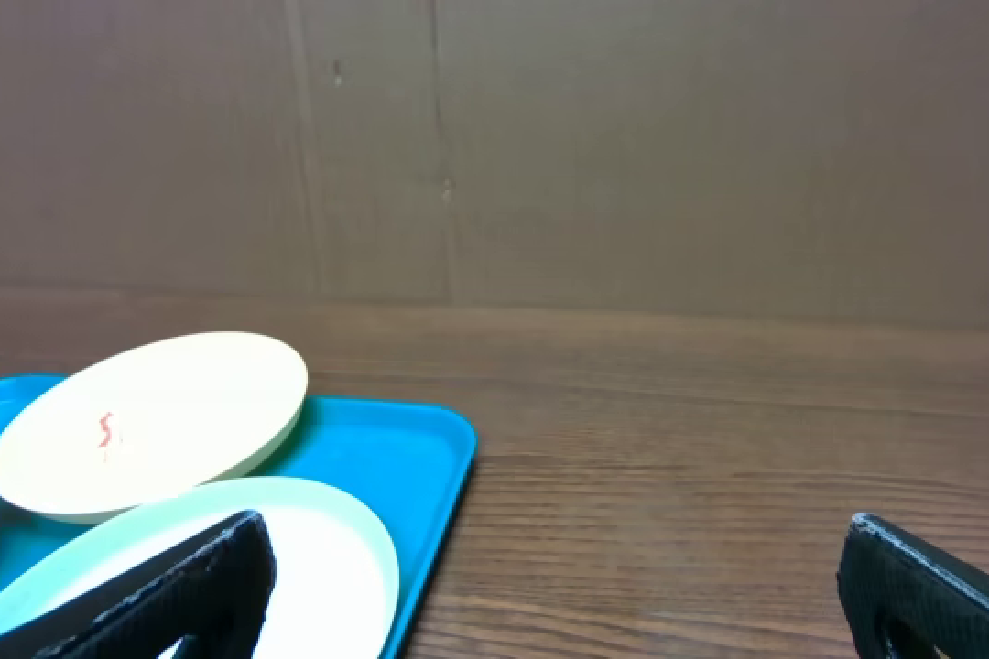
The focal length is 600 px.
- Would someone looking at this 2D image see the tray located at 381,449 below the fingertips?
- No.
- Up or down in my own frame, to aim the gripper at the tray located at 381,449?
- To aim directly at the tray located at 381,449, the end effector must shift, in its own frame, down.
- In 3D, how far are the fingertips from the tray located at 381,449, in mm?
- About 337 millimeters from the tray located at 381,449.
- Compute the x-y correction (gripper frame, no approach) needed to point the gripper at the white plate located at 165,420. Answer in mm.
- To center the white plate located at 165,420 on the tool axis, the gripper moves 280 millimeters left and 165 millimeters down.
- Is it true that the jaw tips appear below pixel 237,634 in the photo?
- No.
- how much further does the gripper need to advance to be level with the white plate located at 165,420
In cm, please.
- 28.3 centimeters forward.
